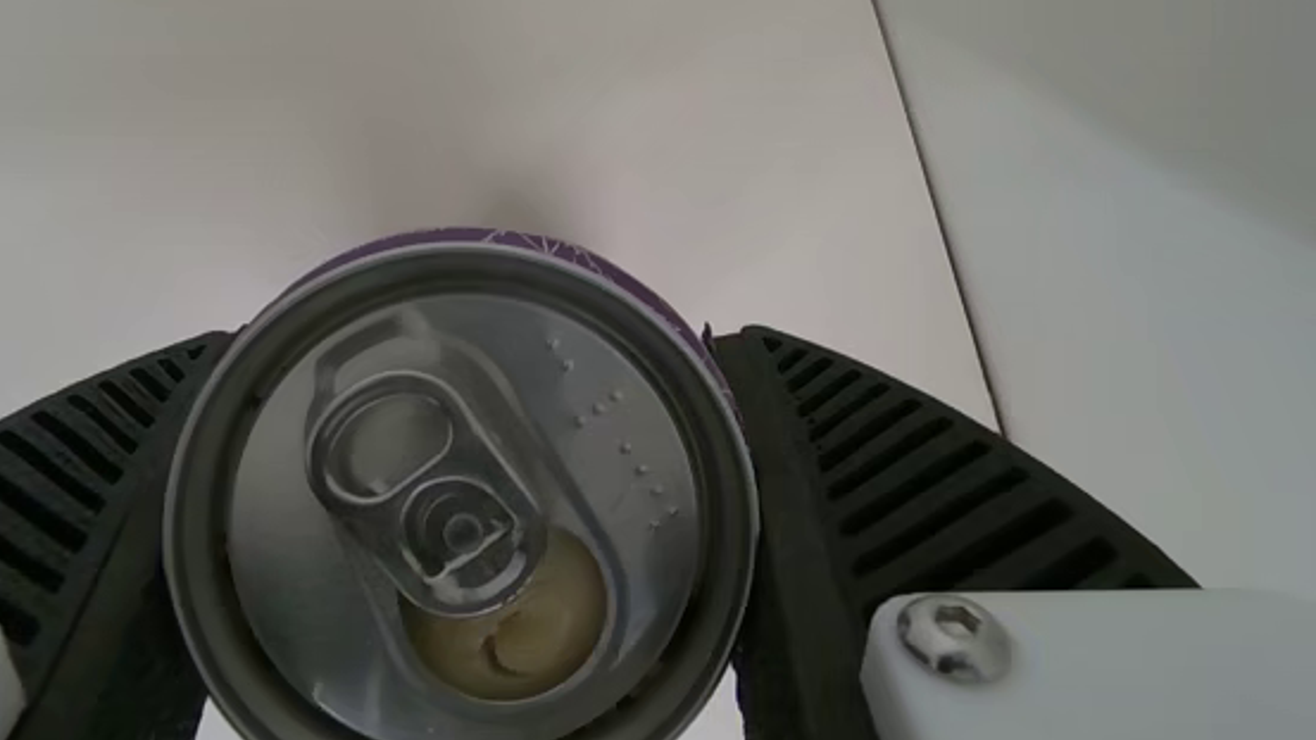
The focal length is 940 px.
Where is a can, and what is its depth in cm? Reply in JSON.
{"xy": [462, 522], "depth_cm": 8.4}
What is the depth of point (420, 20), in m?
0.216
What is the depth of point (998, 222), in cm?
21.3
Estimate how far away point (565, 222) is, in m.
0.218
